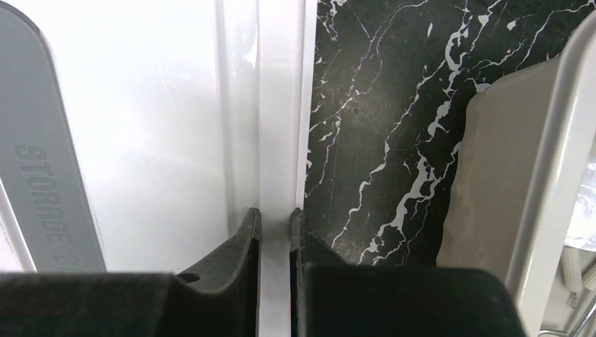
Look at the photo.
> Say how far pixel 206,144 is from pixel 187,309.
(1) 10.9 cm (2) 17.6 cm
(1) 10.9 cm
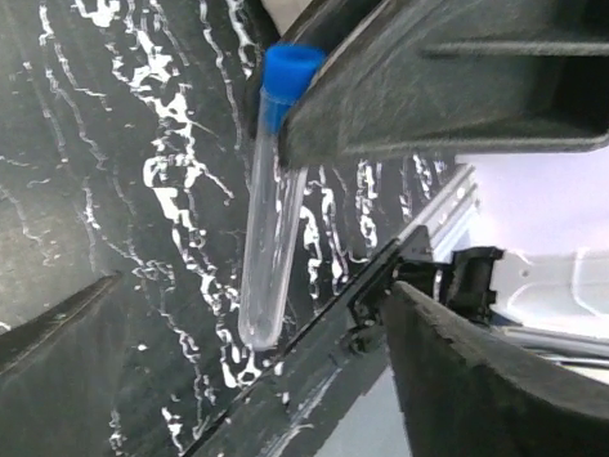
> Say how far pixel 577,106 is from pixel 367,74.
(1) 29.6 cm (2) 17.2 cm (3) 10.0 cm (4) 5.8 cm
(4) 5.8 cm
